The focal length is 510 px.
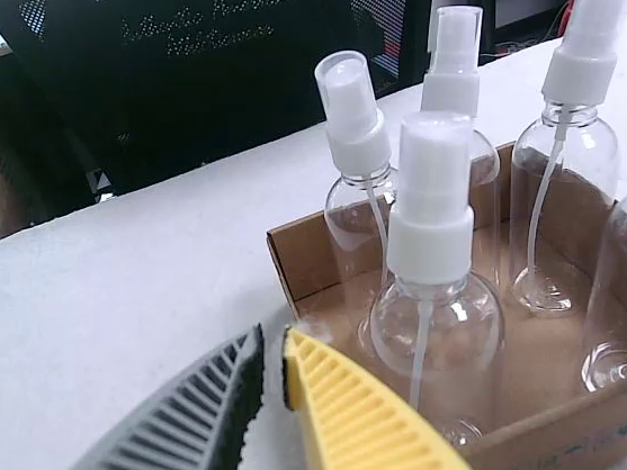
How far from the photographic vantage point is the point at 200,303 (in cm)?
28.4

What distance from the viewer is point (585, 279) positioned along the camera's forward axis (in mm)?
246

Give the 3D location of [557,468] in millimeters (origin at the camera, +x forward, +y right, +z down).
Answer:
(174, 82, 78)

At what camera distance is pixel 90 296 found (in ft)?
0.990

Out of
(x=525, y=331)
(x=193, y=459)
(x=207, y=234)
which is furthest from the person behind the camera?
(x=207, y=234)

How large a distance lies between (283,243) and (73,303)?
14.5 centimetres

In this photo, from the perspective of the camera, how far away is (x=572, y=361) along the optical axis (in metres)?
0.222

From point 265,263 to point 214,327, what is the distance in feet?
0.163

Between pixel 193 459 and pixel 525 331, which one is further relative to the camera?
pixel 525 331

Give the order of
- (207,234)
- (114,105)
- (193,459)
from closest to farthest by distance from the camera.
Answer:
(193,459), (207,234), (114,105)

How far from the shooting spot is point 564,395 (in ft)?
0.699

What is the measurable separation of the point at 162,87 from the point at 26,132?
1.712 feet

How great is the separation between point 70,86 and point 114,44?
2.07 inches

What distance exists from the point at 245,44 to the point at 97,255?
252 mm

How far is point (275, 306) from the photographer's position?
0.901ft

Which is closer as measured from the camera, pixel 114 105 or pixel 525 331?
pixel 525 331

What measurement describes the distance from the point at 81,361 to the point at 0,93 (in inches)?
28.36

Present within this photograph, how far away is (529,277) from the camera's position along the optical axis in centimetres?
24.8

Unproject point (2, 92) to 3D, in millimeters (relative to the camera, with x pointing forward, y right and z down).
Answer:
(809, -504, -231)

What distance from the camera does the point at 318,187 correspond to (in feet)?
1.117

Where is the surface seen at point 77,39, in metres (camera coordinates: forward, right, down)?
(0.412, -0.194, -0.161)

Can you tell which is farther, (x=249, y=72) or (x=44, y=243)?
(x=249, y=72)

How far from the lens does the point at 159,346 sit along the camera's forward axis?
10.48 inches
